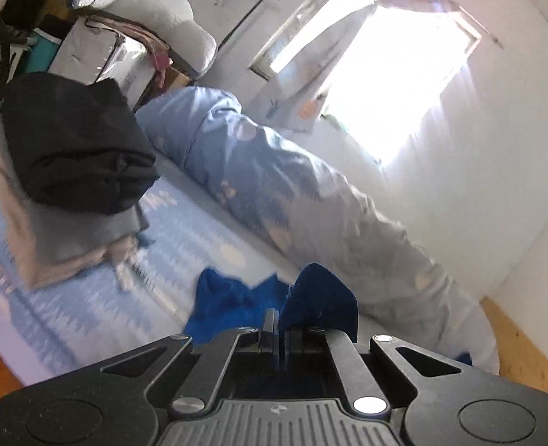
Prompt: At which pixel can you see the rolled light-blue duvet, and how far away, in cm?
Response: (291, 192), 91.4 centimeters

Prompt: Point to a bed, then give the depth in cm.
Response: (188, 241), 64.2 centimeters

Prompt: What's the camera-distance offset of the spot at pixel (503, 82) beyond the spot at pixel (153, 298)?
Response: approximately 80.0 centimeters

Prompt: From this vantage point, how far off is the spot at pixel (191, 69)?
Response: approximately 110.7 centimeters

